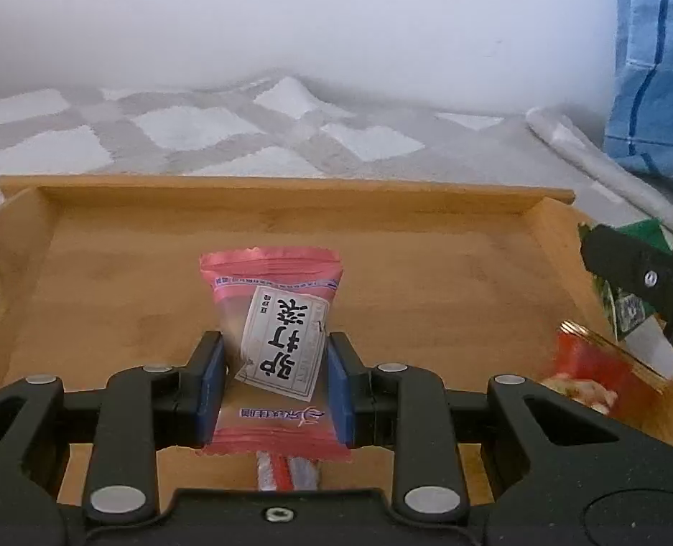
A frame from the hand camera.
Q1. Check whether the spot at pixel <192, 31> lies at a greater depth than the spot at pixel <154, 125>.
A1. Yes

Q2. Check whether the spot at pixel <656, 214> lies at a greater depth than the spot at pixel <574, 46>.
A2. No

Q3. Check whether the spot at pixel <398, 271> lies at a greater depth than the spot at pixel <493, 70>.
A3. No

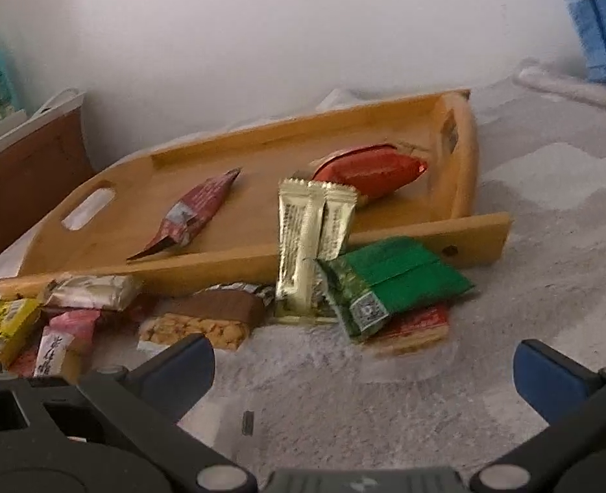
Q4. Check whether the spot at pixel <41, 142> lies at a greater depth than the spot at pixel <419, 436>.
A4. Yes

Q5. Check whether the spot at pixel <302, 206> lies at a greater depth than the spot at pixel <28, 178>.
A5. No

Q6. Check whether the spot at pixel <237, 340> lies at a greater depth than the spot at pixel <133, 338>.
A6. No

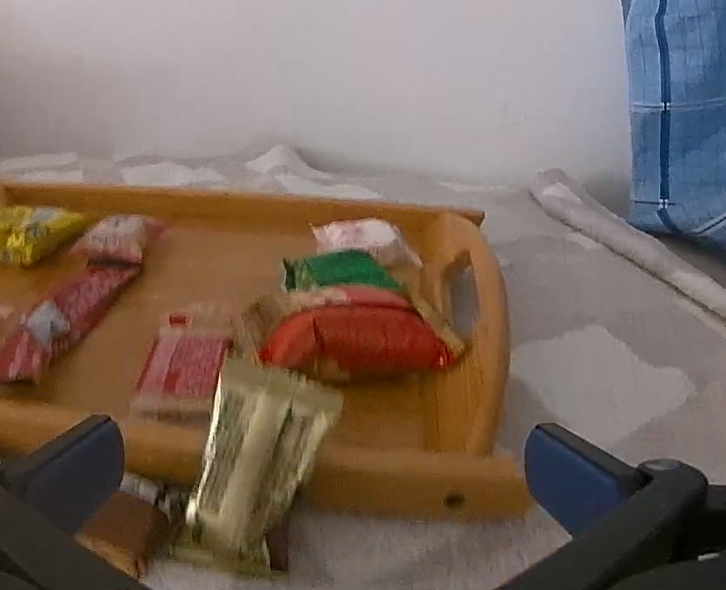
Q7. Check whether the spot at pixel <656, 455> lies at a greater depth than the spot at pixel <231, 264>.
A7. No

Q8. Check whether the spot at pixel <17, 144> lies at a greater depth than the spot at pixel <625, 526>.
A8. Yes

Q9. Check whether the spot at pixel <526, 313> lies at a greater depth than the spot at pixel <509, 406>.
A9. Yes

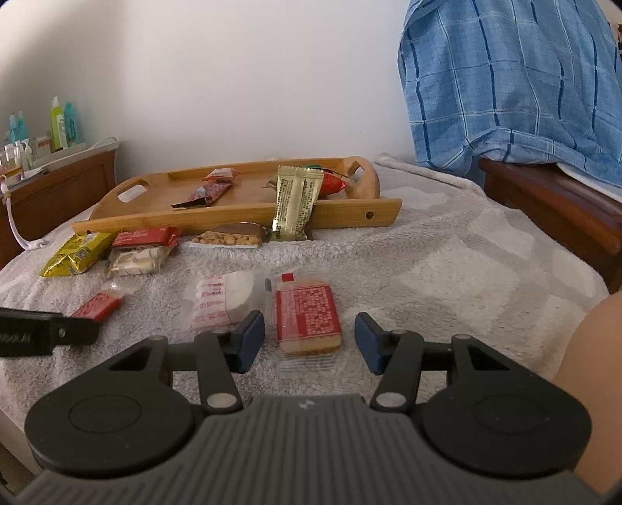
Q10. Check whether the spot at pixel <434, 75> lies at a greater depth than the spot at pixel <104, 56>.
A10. No

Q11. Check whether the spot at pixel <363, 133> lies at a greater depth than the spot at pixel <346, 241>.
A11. Yes

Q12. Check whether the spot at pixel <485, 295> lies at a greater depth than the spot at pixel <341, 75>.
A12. No

